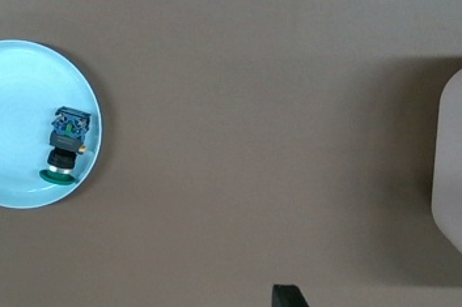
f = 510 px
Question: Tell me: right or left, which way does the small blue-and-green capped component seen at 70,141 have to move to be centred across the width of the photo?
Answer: right

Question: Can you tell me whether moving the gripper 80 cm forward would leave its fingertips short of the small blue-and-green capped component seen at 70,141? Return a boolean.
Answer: false

